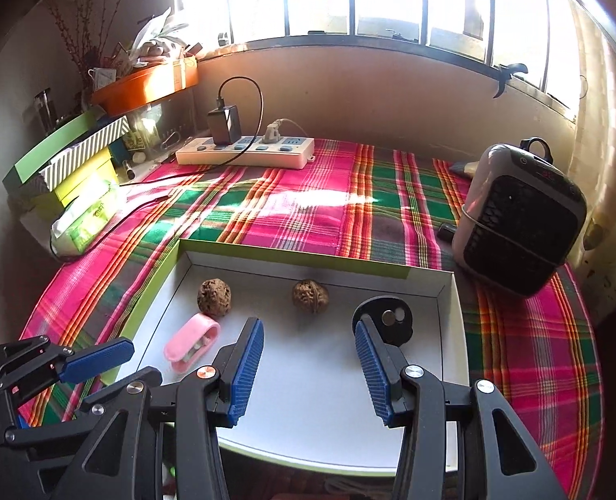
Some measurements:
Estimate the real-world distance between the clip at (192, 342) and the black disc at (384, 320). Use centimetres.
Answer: I get 13.3 cm.
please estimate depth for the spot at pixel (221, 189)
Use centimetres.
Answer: 33.4 cm from the camera.
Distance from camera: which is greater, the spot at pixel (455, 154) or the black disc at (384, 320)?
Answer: The spot at pixel (455, 154) is further.
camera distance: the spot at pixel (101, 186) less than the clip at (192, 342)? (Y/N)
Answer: N.
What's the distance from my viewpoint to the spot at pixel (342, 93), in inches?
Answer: 17.1 in.
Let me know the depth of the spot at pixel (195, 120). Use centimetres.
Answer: Depth: 53.5 cm.
